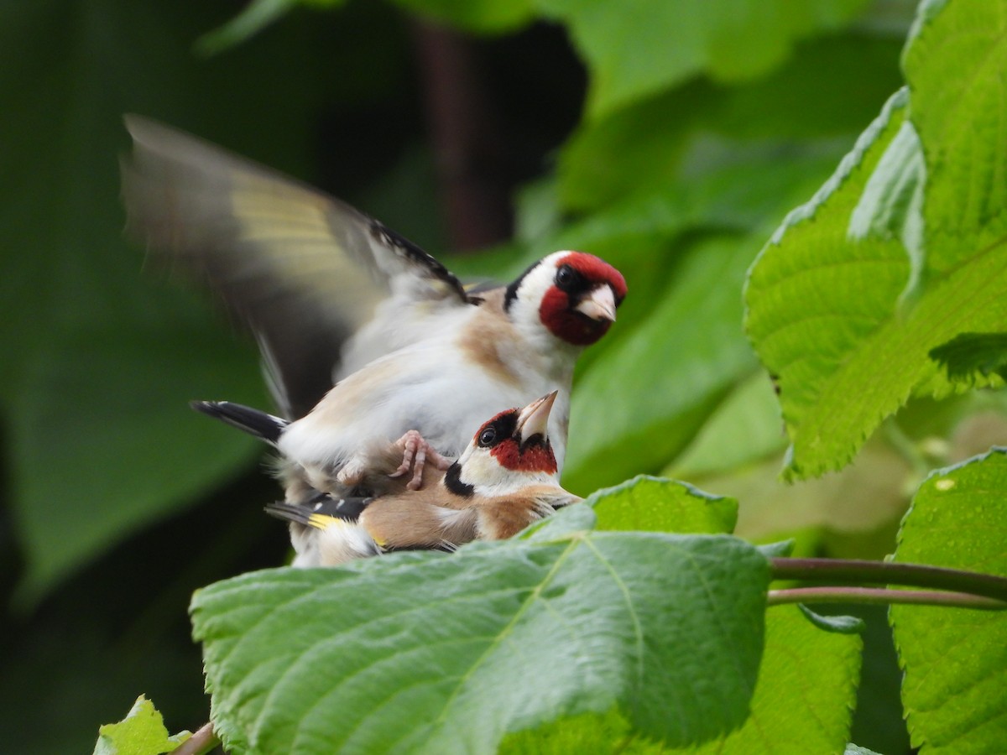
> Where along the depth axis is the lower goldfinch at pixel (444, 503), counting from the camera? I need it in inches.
17.6in
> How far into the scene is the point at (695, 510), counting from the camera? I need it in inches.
16.8in
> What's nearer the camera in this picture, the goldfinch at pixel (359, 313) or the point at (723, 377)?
the goldfinch at pixel (359, 313)
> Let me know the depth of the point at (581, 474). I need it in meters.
0.793m
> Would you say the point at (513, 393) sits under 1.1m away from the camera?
yep
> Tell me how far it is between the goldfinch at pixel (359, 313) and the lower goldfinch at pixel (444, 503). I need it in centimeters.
10.6cm
